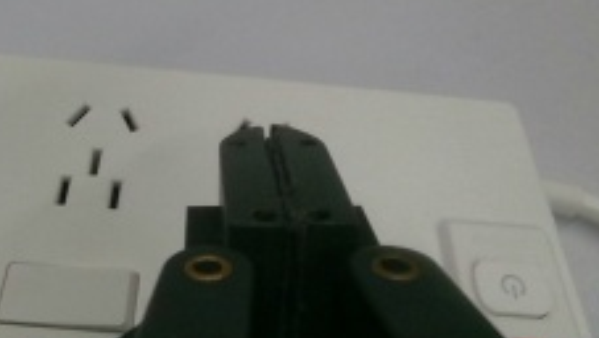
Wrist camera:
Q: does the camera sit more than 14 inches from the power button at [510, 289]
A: no
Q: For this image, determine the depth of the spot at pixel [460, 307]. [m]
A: 0.070 meters or so.
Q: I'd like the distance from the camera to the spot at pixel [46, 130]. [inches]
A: 5.5 inches or so.
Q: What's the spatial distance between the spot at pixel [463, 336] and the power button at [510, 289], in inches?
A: That's roughly 3.4 inches.
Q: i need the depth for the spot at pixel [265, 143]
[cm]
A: Maybe 10.7 centimeters.
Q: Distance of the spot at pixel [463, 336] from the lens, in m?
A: Somewhere near 0.065 meters.
